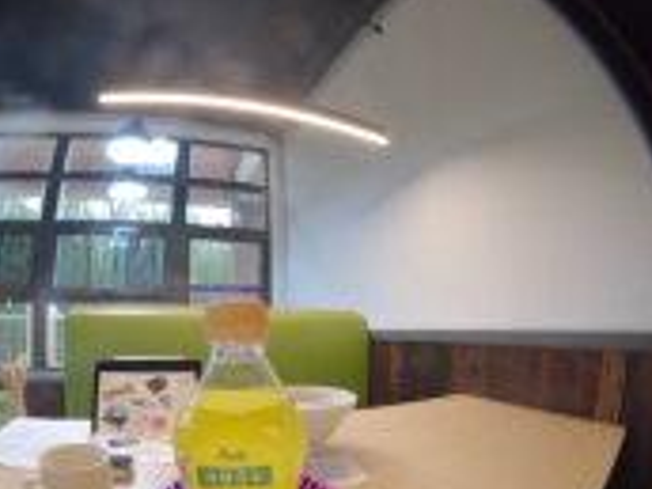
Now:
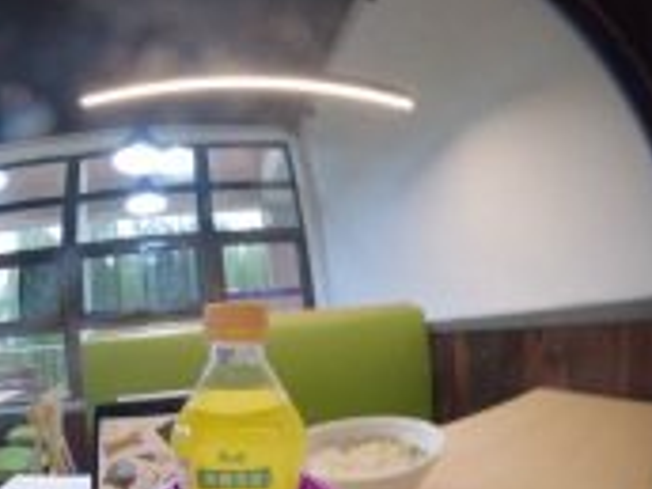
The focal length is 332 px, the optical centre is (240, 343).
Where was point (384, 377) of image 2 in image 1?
[325, 371]
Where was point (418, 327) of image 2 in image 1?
[361, 333]
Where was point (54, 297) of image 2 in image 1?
[28, 269]
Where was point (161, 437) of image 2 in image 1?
[149, 389]
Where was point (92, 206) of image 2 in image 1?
[72, 184]
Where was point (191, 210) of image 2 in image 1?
[166, 200]
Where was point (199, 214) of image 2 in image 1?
[173, 205]
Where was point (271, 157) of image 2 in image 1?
[249, 160]
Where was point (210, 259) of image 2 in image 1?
[178, 250]
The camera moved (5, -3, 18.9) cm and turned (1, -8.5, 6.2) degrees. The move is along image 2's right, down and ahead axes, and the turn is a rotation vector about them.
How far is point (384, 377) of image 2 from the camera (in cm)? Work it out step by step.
Same point in image 1: (325, 371)
Lens distortion: too large to triangulate
Depth ~ 117.5 cm
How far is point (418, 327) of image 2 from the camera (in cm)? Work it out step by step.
Same point in image 1: (361, 333)
Lens distortion: too large to triangulate
Depth ~ 119.8 cm
